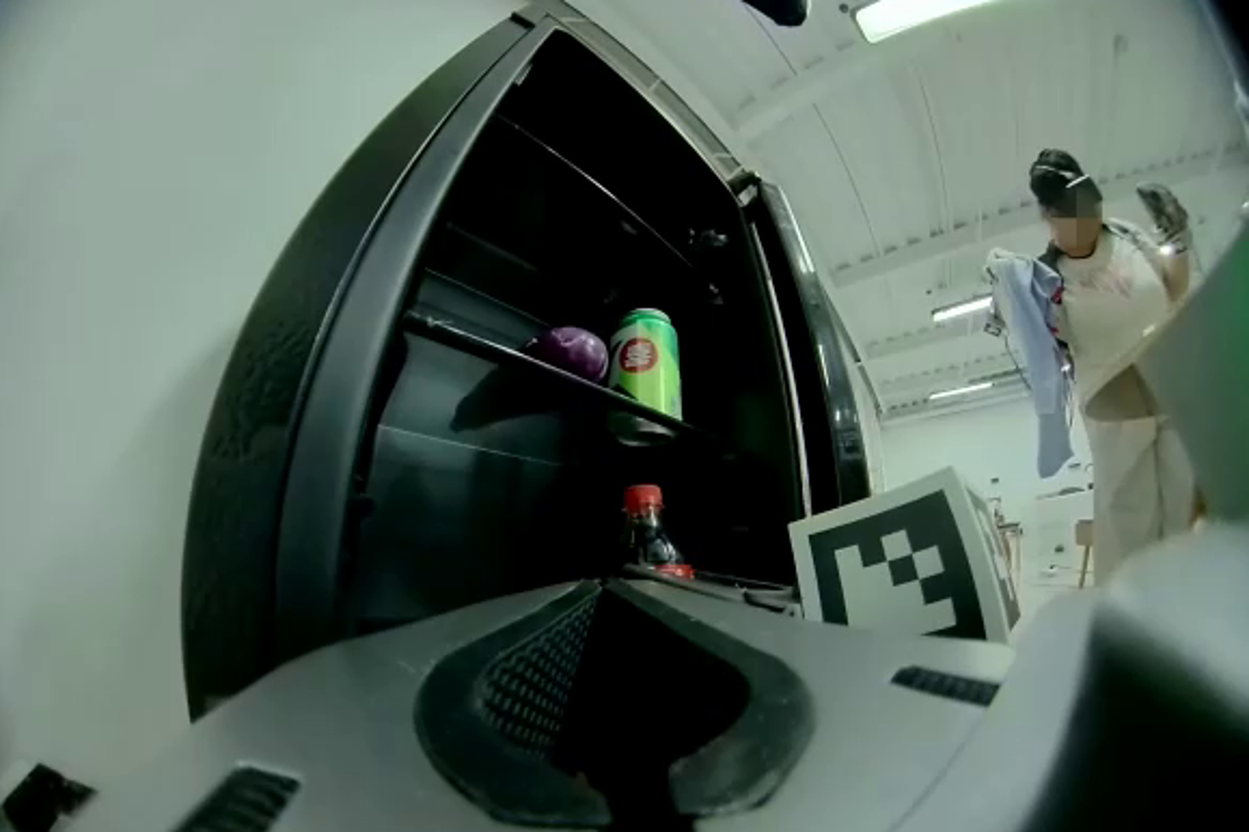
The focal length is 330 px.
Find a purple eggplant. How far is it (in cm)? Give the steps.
Location: (572, 350)
Edge pixels: (542, 335), (607, 364)
Span in pixels = √((607 - 542)² + (364 - 335)²) = 71 px
Actual span ≈ 4.2 cm
Distance = focal length × actual span / span in pixels = 330 × 4.2 / 71 = 19.5 cm
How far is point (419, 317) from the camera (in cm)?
12.2
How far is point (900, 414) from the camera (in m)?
4.922
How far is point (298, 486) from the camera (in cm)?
6.1
